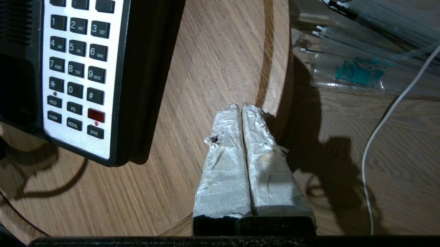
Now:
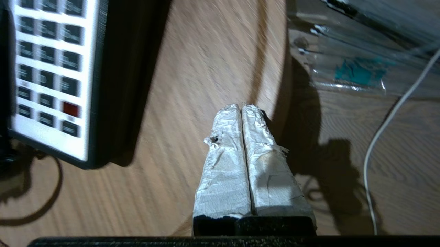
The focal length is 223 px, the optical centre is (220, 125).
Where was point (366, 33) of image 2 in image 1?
[366, 34]
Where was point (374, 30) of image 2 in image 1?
[373, 31]
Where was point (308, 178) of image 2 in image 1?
[310, 175]
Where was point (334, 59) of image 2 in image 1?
[334, 59]
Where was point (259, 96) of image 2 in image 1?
[266, 96]
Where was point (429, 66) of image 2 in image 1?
[424, 67]
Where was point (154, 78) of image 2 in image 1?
[173, 79]
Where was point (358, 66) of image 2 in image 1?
[357, 66]
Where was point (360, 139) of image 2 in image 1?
[358, 136]
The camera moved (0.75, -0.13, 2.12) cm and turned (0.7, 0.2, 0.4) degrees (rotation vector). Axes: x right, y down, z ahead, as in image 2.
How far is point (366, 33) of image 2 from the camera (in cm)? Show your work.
Same point in image 1: (366, 34)
Lens distortion: small
With the camera's turn undone = (366, 34) rotated by (-0.7, -0.2, -0.4) degrees = (364, 36)
Shift in y = 36 - 33 = 3 px, too small to triangulate
Depth ~ 46.5 cm
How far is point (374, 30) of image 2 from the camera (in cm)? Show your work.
Same point in image 1: (373, 31)
Lens distortion: small
With the camera's turn undone = (373, 31) rotated by (-0.7, -0.2, -0.4) degrees = (370, 33)
Shift in x = 370 - 374 = -4 px, too small to triangulate
Depth ~ 45.3 cm
